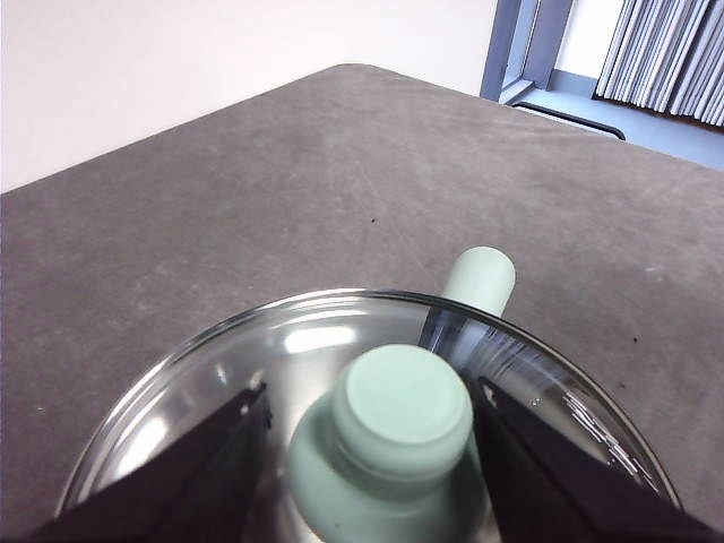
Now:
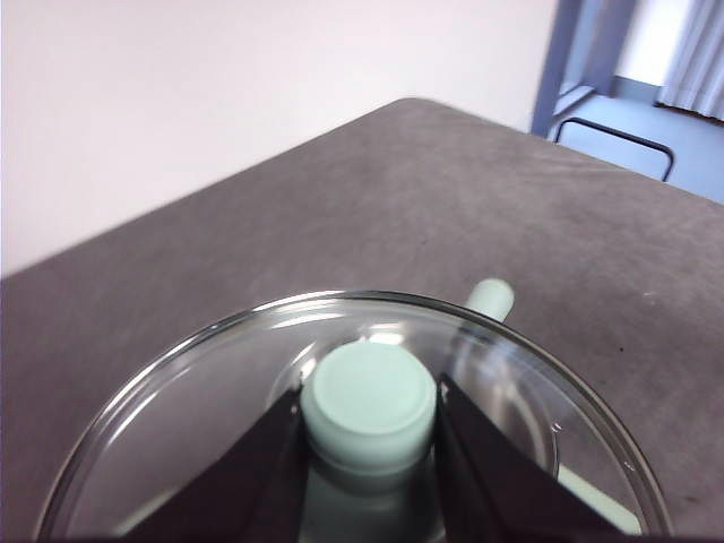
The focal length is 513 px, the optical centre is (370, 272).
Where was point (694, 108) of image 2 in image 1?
[630, 99]
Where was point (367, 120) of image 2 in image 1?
[297, 86]
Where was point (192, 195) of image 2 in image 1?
[65, 172]
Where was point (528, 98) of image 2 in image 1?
[475, 79]
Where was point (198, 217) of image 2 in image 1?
[69, 199]
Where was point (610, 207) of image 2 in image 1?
[588, 173]
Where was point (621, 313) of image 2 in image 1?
[625, 295]
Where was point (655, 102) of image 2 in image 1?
[593, 94]
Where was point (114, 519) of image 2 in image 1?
out of view
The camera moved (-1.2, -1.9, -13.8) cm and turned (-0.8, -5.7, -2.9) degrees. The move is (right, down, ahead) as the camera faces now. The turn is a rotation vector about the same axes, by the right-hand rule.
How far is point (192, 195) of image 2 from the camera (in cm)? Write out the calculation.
Match in image 1: (65, 172)
Lens distortion: small
Corrected for the turn = (65, 172) rotated by (0.8, 5.7, 2.9) degrees = (135, 157)
Parallax in x = 135 − 192 = -57 px
Pixels from centre = 135 − 370 = -235 px
Depth = (focal length × move right − pixels from centre × move ahead) ÷ parallax = (513 × (-1.2) − (-235) × (-13.8)) ÷ (-57) = (-615.6 − 3243) ÷ (-57) = -3858.6 ÷ (-57) = 67.7 cm
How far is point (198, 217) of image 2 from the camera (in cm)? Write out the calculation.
Match in image 1: (69, 199)
Lens distortion: small
Corrected for the turn = (69, 199) rotated by (0.8, 5.7, 2.9) degrees = (137, 182)
Parallax in x = 137 − 198 = -61 px
Pixels from centre = 137 − 370 = -233 px
Depth = (focal length × move right − pixels from centre × move ahead) ÷ parallax = (513 × (-1.2) − (-233) × (-13.8)) ÷ (-61) = (-615.6 − 3215.4) ÷ (-61) = -3831 ÷ (-61) = 62.8 cm
